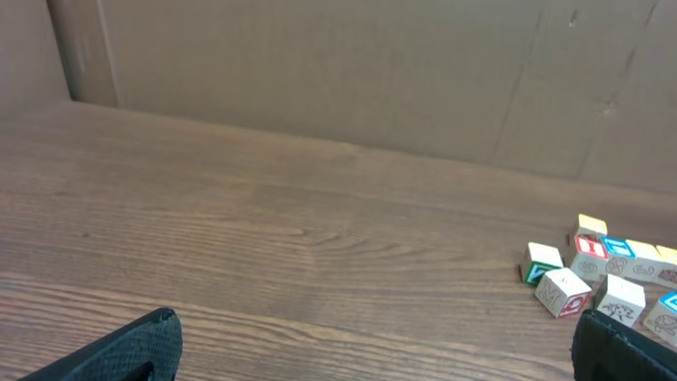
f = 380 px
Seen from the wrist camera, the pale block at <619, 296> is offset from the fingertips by 9 in to the right.
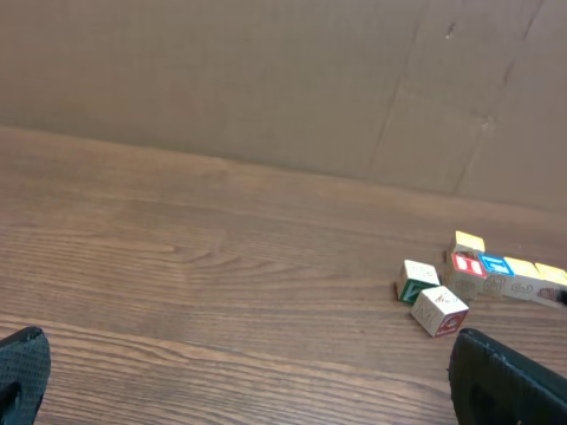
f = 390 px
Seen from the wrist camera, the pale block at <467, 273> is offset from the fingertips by 9 in to the right.
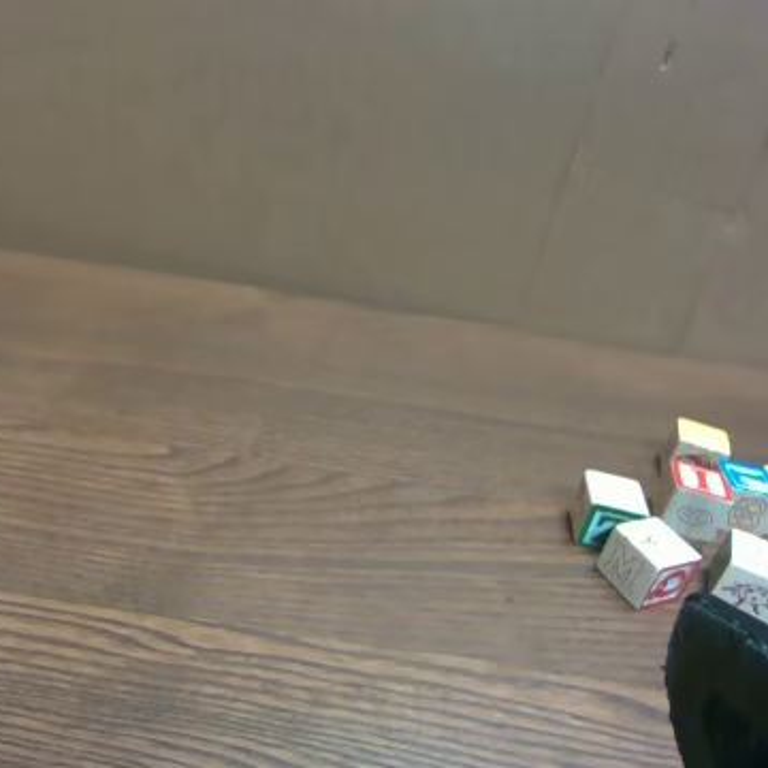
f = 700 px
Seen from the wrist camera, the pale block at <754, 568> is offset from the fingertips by 9 in to the right.
